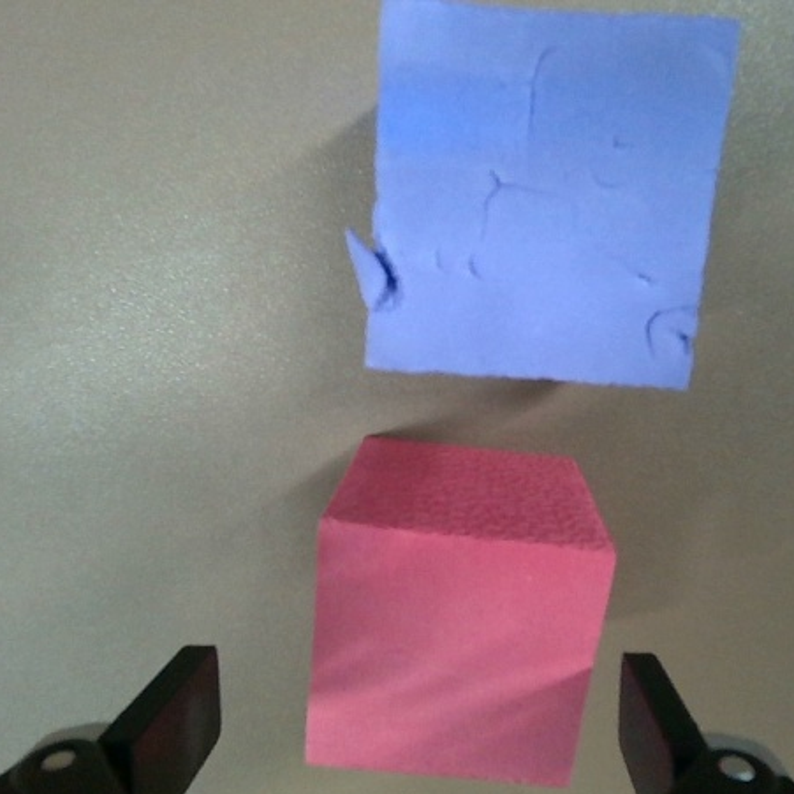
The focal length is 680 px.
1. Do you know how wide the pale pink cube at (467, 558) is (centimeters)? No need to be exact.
Around 6 cm, I'd say.
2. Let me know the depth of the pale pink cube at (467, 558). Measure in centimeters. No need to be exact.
Roughly 13 cm from the viewpoint.
